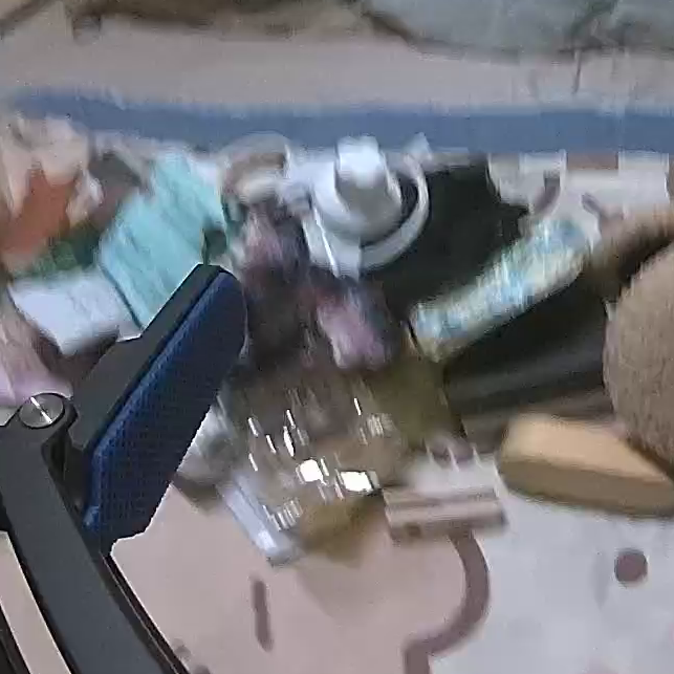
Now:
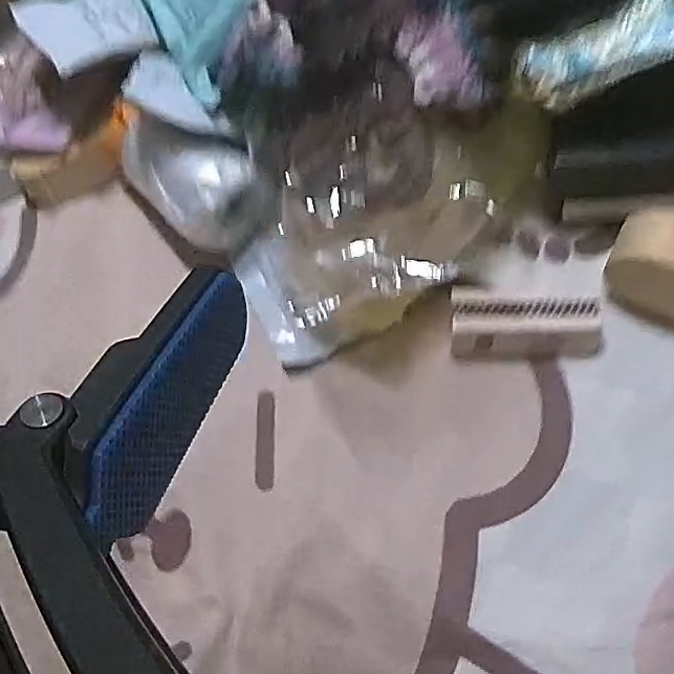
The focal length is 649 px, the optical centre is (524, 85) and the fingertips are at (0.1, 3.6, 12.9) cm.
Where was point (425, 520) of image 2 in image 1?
[388, 657]
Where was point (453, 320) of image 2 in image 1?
[388, 516]
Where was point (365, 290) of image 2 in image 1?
[318, 499]
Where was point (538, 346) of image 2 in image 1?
[455, 527]
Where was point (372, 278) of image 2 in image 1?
[322, 492]
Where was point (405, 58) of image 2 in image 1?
[323, 328]
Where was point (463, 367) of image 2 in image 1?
[401, 548]
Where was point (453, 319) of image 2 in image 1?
[388, 515]
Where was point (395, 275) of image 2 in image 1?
[338, 490]
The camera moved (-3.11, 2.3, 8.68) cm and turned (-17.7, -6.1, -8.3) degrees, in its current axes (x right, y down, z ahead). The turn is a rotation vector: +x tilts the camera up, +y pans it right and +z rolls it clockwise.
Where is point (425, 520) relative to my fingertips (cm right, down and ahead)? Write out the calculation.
Same point in image 1: (388, 657)
Lens distortion: too large to triangulate
Depth by eye ≈ 17.5 cm
Right of the camera ≈ -3.2 cm
Down from the camera ≈ 14.2 cm
Offset = (right, down, depth) - fingertips = (-3.2, 14.2, 17.5) - (0.1, 3.6, 12.9) = (-3.3, 10.6, 4.6) cm
If I closed now, would that point be between the fingertips? no
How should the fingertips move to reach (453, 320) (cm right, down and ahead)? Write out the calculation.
Same point in image 1: (388, 516)
Lens distortion: too large to triangulate
Depth by eye ≈ 21.3 cm
Right of the camera ≈ -2.4 cm
Down from the camera ≈ 8.1 cm
Offset = (right, down, depth) - fingertips = (-2.4, 8.1, 21.3) - (0.1, 3.6, 12.9) = (-2.5, 4.5, 8.4) cm
If I closed now, would that point be between the fingertips? no
